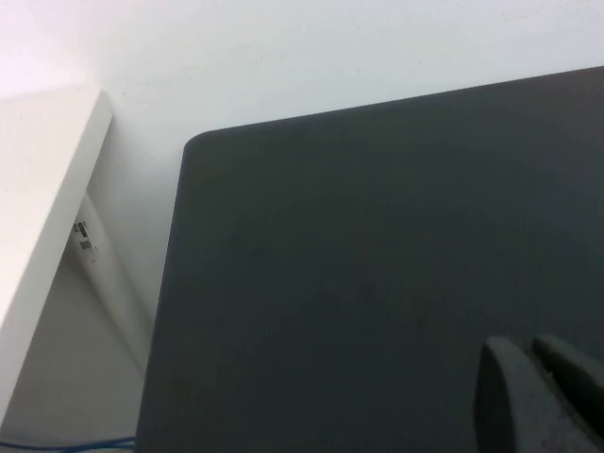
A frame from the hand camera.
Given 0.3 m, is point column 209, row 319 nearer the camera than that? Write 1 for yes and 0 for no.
0
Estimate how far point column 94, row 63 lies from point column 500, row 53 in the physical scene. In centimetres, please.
40.8
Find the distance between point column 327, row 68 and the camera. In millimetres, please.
590
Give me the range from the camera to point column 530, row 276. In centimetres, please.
40.2
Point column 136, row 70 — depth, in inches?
22.1
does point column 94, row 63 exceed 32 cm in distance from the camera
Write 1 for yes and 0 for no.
1
